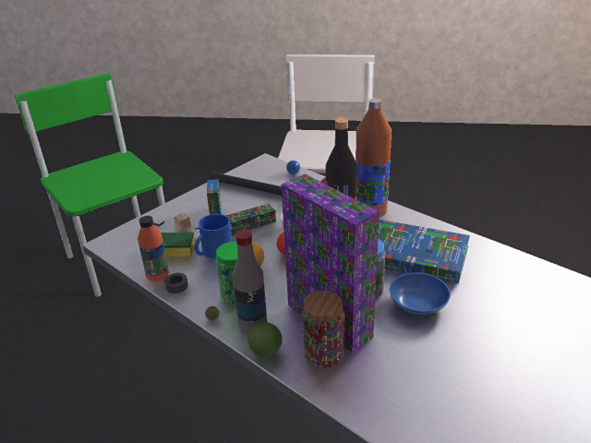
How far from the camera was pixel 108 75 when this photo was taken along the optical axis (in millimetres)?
2634

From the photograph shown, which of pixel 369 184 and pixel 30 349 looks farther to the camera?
pixel 30 349

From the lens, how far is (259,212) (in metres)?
1.504

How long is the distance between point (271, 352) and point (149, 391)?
1234 mm

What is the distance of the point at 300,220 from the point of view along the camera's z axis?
3.557 feet

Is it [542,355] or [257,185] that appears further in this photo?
[257,185]

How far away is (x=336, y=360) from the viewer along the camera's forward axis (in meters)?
1.089

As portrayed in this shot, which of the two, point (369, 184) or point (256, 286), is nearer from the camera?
point (256, 286)

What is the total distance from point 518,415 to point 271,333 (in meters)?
0.455

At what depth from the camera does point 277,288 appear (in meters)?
1.300

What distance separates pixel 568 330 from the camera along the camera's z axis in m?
1.155

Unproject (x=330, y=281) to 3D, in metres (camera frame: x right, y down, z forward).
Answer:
(0.065, 0.112, 1.087)

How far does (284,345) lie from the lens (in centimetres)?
115.0

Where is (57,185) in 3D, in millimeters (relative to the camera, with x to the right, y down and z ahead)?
(-1056, -158, 2569)

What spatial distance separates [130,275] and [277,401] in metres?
0.959

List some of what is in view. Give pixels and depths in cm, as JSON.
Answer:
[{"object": "bottle", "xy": [248, 285], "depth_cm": 110.4}, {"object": "box", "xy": [213, 197], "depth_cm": 150.5}, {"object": "jar", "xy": [323, 329], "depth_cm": 103.6}, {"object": "book", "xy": [423, 250], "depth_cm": 134.5}]

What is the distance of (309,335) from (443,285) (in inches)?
13.91

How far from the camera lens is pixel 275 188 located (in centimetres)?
163.8
